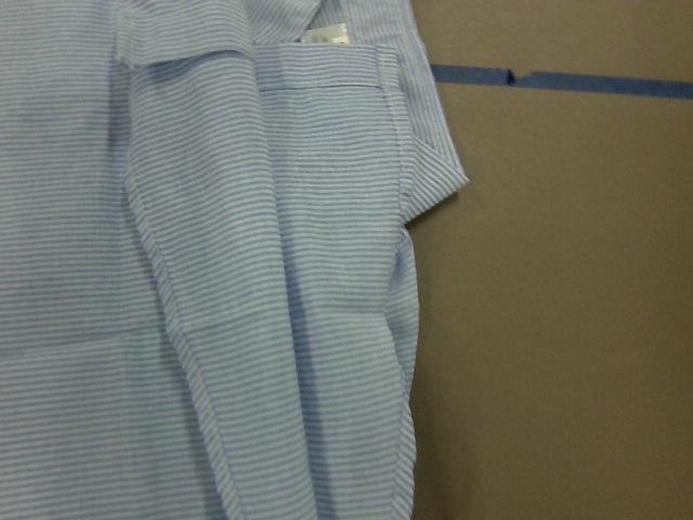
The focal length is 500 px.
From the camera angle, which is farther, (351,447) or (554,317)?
(554,317)

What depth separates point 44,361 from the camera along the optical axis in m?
0.196

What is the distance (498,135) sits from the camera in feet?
0.810

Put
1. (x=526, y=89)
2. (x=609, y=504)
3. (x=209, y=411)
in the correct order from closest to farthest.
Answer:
(x=209, y=411), (x=609, y=504), (x=526, y=89)

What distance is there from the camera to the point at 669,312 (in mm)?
231

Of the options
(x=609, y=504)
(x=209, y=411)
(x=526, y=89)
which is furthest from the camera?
(x=526, y=89)

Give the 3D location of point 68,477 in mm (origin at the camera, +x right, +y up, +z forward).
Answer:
(-104, -81, 185)

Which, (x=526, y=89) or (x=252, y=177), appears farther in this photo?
(x=526, y=89)

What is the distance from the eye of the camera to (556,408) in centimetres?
21.7

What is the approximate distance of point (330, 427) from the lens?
0.192 m

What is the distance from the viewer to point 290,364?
7.26 inches

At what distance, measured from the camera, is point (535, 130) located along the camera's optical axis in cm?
24.9

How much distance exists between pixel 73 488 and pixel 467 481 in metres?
0.153

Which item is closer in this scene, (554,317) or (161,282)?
(161,282)

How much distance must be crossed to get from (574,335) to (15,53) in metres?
0.284

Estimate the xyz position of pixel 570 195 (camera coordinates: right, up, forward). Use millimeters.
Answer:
(107, 30, 242)

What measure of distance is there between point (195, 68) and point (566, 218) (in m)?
0.183

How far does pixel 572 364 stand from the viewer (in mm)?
222

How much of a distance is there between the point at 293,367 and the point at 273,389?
0.42 inches

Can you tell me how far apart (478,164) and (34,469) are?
22.5cm

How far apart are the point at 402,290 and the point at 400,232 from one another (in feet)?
0.081

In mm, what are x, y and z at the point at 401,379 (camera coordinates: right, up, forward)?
(21, -47, 193)

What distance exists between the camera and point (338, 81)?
0.232 metres
